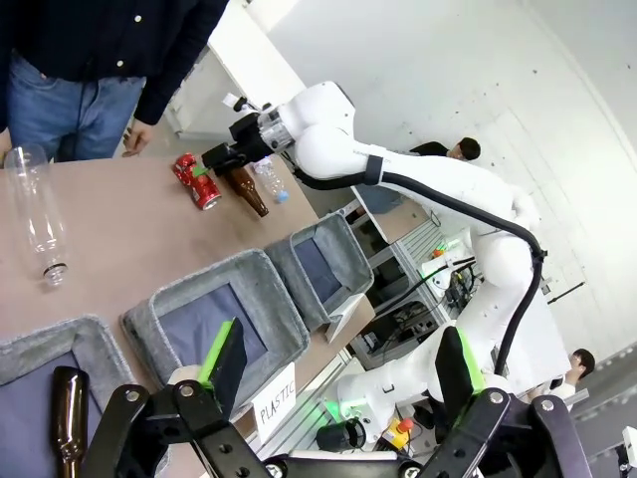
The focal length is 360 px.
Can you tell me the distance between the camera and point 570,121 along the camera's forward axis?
7.764ft

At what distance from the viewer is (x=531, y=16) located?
2.284 metres

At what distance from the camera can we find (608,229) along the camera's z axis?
235.1cm

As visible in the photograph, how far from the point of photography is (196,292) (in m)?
0.632

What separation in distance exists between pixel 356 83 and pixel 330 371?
9.276 ft

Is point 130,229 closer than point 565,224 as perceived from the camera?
Yes

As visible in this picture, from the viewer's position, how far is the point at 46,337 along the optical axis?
13.18 inches

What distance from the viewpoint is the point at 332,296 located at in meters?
0.958

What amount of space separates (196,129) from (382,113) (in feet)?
5.767

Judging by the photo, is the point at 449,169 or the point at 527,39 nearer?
the point at 449,169

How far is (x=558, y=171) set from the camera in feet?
8.273

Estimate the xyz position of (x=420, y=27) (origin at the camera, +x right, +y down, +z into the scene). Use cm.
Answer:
(87.5, -185.8, 262.6)

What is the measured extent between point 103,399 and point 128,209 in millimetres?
363

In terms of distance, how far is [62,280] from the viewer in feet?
1.532

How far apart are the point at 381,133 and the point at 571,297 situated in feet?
7.686

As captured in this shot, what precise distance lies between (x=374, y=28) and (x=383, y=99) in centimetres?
75.6

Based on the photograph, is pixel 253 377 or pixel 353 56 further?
pixel 353 56

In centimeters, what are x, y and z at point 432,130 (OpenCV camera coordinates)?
(102.7, -102.0, 303.7)

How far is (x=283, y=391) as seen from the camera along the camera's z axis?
1.953 ft

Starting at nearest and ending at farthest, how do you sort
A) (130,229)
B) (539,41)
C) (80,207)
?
(80,207) → (130,229) → (539,41)

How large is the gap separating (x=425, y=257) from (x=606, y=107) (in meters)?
2.144

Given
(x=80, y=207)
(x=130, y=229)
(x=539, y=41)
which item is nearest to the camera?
(x=80, y=207)

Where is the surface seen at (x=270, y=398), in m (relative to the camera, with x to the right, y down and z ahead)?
(-0.080, 0.257, 0.561)
